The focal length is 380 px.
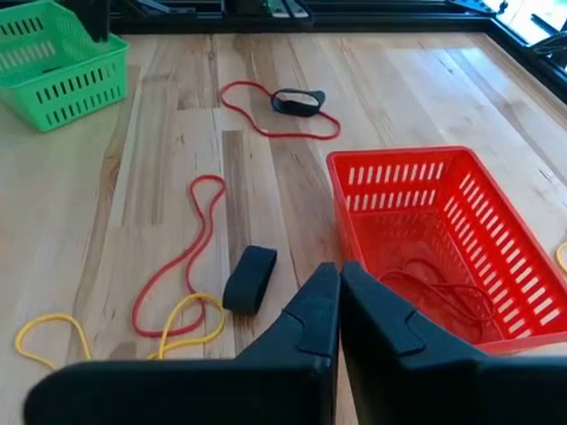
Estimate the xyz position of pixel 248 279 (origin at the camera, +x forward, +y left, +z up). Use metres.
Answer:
(0.241, 0.021, -0.042)

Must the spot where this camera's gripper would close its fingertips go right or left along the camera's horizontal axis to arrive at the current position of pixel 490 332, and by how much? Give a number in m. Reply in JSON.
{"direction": "right", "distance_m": 0.116}

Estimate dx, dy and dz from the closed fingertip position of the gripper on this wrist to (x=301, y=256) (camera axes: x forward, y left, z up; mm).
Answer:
(171, 4, -13)

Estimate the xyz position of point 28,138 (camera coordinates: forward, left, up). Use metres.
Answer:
(0.360, 0.230, 0.067)

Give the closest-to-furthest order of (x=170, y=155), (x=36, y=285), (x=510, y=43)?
(x=36, y=285) < (x=170, y=155) < (x=510, y=43)

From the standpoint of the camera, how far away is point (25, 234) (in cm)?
28.6

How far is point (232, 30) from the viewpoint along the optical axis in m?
0.527

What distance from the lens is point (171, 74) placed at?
0.449 metres

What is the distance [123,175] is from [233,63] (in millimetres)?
219

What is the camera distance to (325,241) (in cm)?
28.9

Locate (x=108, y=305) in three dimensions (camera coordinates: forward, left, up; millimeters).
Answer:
(250, 111, -59)

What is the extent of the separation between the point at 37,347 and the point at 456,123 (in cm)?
41.2

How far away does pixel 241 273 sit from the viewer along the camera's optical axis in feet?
0.806

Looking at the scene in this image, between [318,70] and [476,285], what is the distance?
12.64 inches

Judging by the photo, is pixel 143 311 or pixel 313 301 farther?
pixel 143 311

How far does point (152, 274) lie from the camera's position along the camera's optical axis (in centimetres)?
26.6

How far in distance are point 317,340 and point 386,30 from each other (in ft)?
1.937

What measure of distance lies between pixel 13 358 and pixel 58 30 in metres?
0.377

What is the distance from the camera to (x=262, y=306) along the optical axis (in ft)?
0.827

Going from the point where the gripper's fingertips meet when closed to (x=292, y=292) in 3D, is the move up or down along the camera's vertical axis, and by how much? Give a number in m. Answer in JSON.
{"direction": "down", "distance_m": 0.035}

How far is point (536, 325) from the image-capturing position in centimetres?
21.4

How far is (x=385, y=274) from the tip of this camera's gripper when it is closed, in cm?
16.9

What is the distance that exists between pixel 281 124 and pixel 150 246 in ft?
0.597

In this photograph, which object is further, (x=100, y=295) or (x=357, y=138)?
(x=357, y=138)

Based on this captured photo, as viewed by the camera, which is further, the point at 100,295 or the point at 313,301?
the point at 100,295

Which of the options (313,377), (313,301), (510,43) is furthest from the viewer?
(510,43)

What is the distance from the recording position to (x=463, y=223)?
281mm
